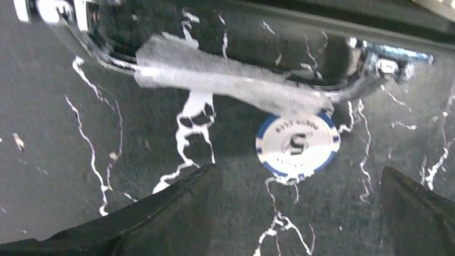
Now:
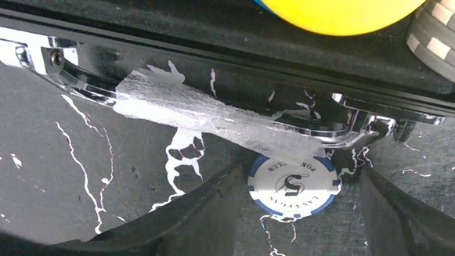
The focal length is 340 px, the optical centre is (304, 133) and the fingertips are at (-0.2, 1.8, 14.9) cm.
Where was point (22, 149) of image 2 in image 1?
[26, 128]
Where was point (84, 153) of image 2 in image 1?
[92, 128]
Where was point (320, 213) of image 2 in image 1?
[321, 172]
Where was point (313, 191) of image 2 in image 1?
[316, 149]
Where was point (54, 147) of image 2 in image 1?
[61, 124]
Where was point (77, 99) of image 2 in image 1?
[89, 70]
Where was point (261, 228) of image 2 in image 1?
[266, 193]
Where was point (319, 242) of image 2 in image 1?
[320, 201]
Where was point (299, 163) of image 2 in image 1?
[303, 121]
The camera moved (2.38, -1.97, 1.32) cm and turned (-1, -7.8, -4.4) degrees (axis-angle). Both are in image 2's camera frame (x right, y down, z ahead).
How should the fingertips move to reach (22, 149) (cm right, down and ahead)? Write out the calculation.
Match in image 1: (26, 128)
Lens distortion: small
Without the rotation = (26, 128) rotated by (1, 7.8, 4.4) degrees = (97, 105)
Parallax in x = 97 - 22 = 75 px
Pixels from centre = 97 - 304 = -207 px
Depth = (focal length * move right - pixels from centre * move ahead) / parallax = (340 * 2.38 - (-207) * 1.32) / 75 = (809.2 - (-273.24)) / 75 = 1082.44 / 75 = 14.4 cm
Right of the camera ≈ -12.2 cm
Down from the camera ≈ 0.7 cm
Offset = (right, down, depth) - fingertips = (-12.2, 0.7, 14.4) - (-0.2, 1.8, 14.9) = (-12.0, -1.1, -0.5) cm
Between the fingers? no
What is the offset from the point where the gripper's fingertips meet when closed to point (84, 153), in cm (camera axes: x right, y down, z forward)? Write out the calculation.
Match in image 1: (92, 128)
Lens distortion: small
Without the rotation = (92, 128) rotated by (1, 7.8, 4.4) degrees = (153, 109)
Parallax in x = 153 - 84 = 69 px
Pixels from centre = 153 - 304 = -151 px
Depth = (focal length * move right - pixels from centre * move ahead) / parallax = (340 * 2.38 - (-151) * 1.32) / 69 = (809.2 - (-199.32)) / 69 = 1008.52 / 69 = 14.6 cm
Right of the camera ≈ -9.6 cm
Down from the camera ≈ 0.9 cm
Offset = (right, down, depth) - fingertips = (-9.6, 0.9, 14.6) - (-0.2, 1.8, 14.9) = (-9.4, -0.9, -0.3) cm
Between the fingers? no
